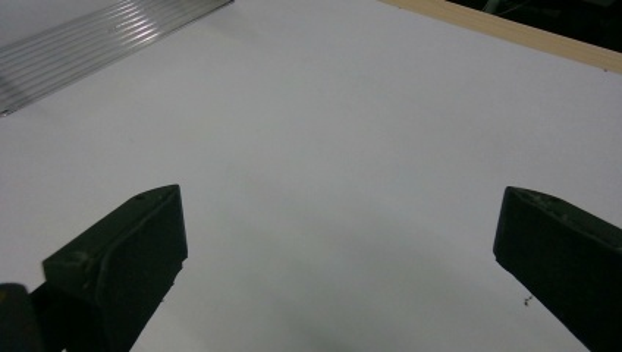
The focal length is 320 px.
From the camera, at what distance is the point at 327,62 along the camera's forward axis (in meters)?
0.289

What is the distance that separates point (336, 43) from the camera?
1.008ft

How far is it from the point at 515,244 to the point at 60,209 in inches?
9.30

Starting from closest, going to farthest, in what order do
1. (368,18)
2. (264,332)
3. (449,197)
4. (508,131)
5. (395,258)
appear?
1. (264,332)
2. (395,258)
3. (449,197)
4. (508,131)
5. (368,18)

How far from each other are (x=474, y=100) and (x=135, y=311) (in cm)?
27.3

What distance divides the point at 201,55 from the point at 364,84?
15.2cm

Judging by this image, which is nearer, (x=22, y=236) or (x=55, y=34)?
(x=22, y=236)

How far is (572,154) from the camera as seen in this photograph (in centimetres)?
22.5

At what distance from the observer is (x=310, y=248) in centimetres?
18.2

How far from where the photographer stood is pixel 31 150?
0.731ft

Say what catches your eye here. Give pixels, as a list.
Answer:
- clear ribbed tray (88, 40)

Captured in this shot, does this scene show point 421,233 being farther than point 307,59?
No

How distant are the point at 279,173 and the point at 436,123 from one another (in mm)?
127

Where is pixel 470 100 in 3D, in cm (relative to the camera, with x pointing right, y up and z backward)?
(13.0, 6.1, -25.9)

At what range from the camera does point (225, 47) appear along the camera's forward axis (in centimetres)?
30.1

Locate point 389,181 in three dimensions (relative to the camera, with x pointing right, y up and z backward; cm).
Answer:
(5.2, -0.4, -21.1)

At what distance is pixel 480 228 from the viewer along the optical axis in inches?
7.52

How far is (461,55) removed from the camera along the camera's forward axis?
0.297m
